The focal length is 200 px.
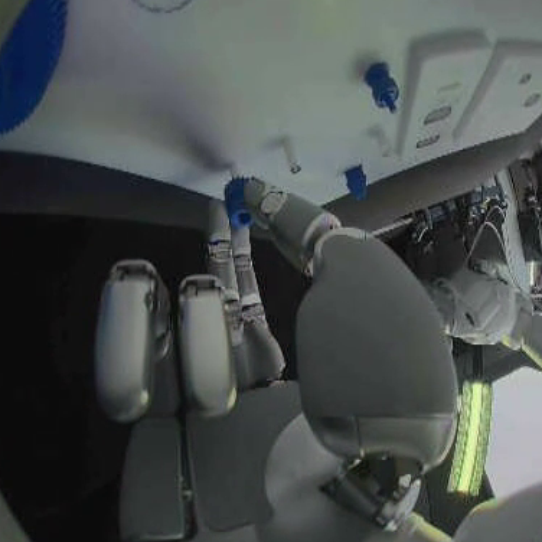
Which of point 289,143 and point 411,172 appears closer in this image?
point 289,143

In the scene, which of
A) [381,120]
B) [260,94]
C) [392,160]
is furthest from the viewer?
[392,160]

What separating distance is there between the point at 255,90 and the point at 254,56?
0.02m

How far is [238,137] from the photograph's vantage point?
0.356ft

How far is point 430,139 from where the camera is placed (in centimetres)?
12.7

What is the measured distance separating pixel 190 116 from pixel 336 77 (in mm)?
77

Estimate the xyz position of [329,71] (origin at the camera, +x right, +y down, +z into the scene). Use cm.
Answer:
(2.8, -8.1, 7.6)

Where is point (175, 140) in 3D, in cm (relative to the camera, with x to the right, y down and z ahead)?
(-5.4, -5.8, 9.4)

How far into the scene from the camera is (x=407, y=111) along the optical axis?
99mm

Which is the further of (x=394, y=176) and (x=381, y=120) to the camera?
(x=394, y=176)

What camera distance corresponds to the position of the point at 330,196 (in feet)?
0.79

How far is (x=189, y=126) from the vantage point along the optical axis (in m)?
0.09

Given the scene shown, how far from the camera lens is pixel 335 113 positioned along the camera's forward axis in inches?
4.13

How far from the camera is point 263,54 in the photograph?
6.3 cm

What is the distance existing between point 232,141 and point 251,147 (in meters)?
0.01

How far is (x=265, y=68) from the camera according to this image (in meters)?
0.07

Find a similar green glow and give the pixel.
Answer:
(467, 431)

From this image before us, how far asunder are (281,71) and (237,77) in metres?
0.02
